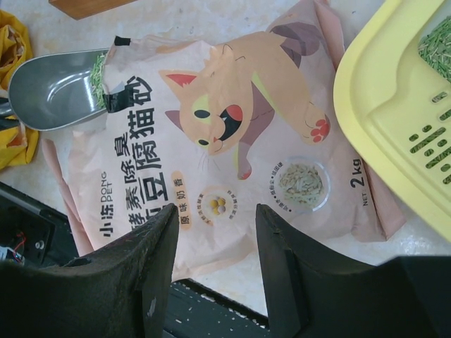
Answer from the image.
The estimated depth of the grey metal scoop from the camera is 32.0 centimetres.
